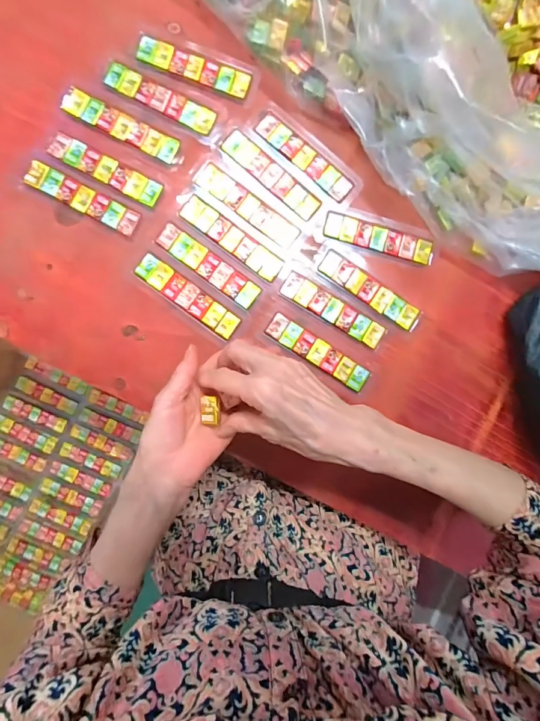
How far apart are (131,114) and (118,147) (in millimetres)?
38

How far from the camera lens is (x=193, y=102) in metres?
0.38

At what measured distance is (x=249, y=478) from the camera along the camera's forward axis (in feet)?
1.47

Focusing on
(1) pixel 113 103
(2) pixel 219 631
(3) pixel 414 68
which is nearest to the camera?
(2) pixel 219 631

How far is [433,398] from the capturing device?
0.40m

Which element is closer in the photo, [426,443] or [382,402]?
[426,443]

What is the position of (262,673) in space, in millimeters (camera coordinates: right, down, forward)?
(-5, 208, 240)

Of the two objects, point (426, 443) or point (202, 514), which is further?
point (202, 514)

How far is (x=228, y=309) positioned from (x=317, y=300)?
0.10 metres

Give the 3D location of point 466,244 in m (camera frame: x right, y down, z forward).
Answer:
(0.218, -0.129, 0.401)

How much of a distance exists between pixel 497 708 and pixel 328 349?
288mm

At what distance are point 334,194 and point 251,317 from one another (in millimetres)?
163

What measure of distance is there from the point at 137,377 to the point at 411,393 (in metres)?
0.30

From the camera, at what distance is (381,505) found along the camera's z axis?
39.4 centimetres

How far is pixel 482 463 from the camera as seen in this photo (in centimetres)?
30.3

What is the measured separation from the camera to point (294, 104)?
1.272ft

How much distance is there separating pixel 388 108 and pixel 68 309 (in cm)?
38.8

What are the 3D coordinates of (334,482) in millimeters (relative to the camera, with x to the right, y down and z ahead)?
(69, 131, 386)

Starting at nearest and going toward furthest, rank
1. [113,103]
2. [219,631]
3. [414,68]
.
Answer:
[219,631]
[414,68]
[113,103]

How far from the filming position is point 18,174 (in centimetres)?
37.4

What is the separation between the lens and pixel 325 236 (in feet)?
1.28

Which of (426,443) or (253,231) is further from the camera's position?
(253,231)

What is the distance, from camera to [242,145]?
0.39 m
